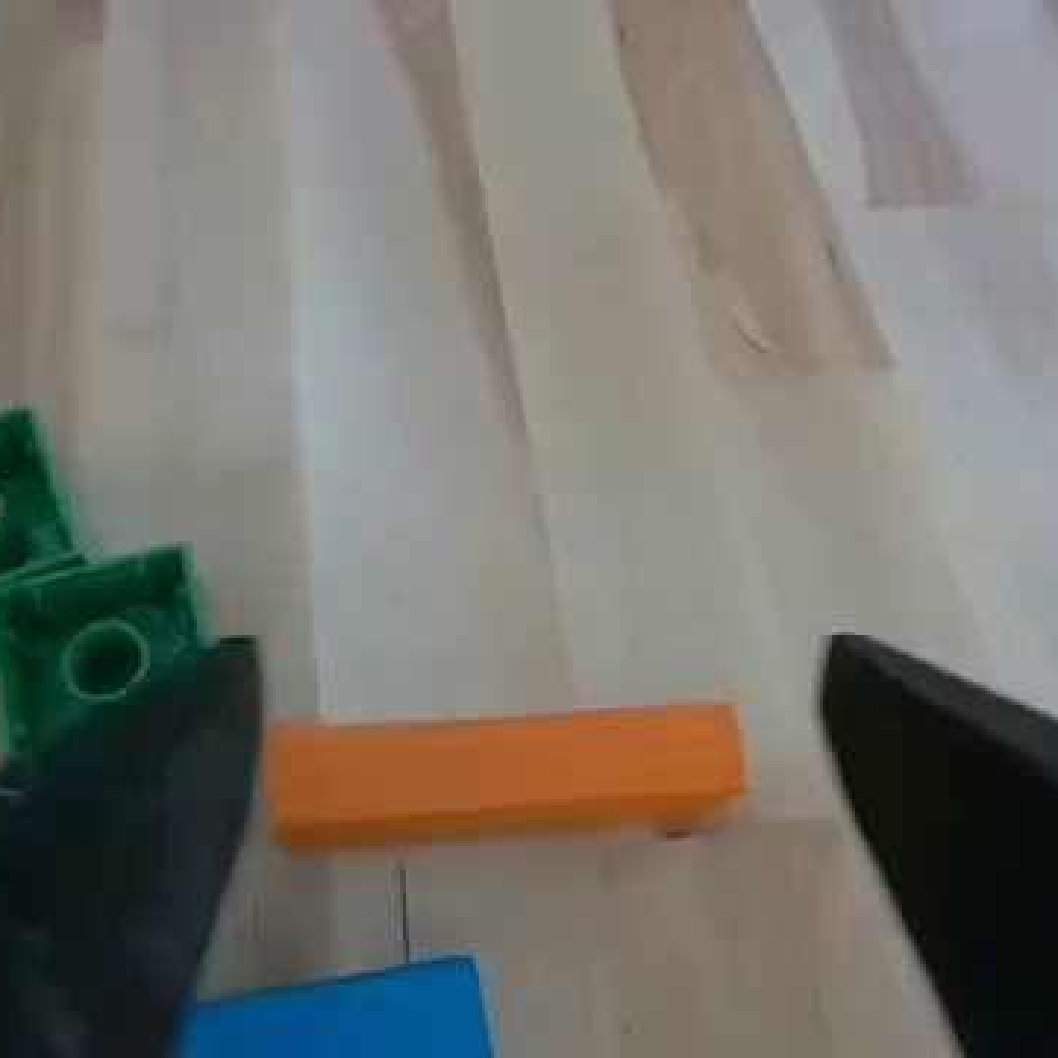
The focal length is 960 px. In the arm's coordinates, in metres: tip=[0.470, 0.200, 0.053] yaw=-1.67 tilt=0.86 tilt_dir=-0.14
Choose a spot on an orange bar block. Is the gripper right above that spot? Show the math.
Orange bar block: at (436, 780)
Where the gripper would land: (533, 774)
Gap right in the image ≈ -0.015 m
Gap up in the image ≈ 0.000 m
Image right, in the arm's axes = (cos(yaw), sin(yaw)) = (cos(-1.67), sin(-1.67)) = (-0.099, -0.995)
Image up, in the arm's axes = (-sin(yaw), cos(yaw)) = (0.995, -0.099)
Move = gap right · image right + gap up · image up = -0.015 · (-0.099, -0.995) + 0.000 · (0.995, -0.099) = (0.001, 0.015) m
Target = tip + move = (0.470, 0.200) + (0.001, 0.015) = (0.471, 0.215) m
Length of the move = √(0.001² + 0.015²) = 0.015 m
Lined up (within 0.02 m)? 0.015 < 0.02, so yes
